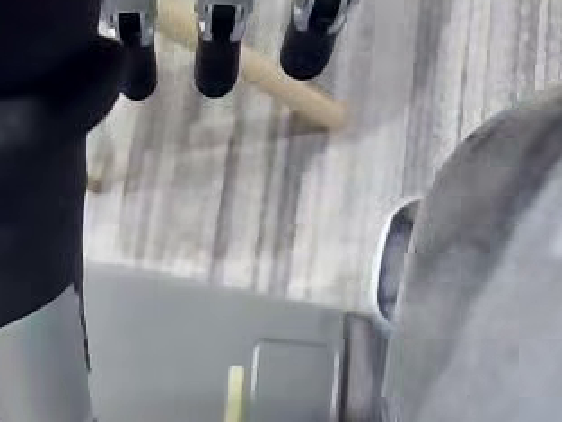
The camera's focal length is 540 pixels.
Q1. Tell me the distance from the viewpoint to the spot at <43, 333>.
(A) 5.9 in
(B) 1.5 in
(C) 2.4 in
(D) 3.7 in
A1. C

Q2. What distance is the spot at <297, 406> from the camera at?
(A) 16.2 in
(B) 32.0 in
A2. A

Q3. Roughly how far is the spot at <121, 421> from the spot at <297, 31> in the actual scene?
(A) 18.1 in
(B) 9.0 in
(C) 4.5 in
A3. B

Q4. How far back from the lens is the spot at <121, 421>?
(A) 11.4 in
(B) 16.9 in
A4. A

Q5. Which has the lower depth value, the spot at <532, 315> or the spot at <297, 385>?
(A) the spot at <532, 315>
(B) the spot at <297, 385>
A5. A

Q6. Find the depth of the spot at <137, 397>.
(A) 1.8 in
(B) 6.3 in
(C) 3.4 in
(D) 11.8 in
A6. D

